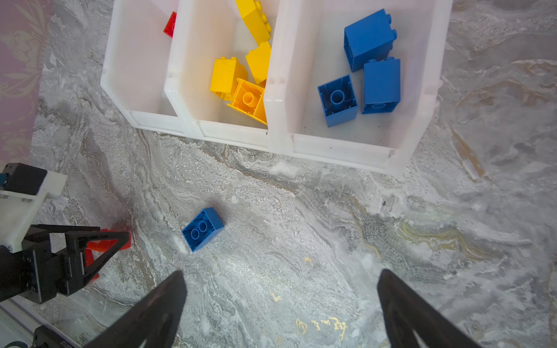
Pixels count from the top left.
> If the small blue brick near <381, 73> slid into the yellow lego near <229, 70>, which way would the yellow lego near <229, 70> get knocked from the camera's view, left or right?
left
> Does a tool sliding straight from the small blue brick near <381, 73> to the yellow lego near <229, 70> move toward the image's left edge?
yes
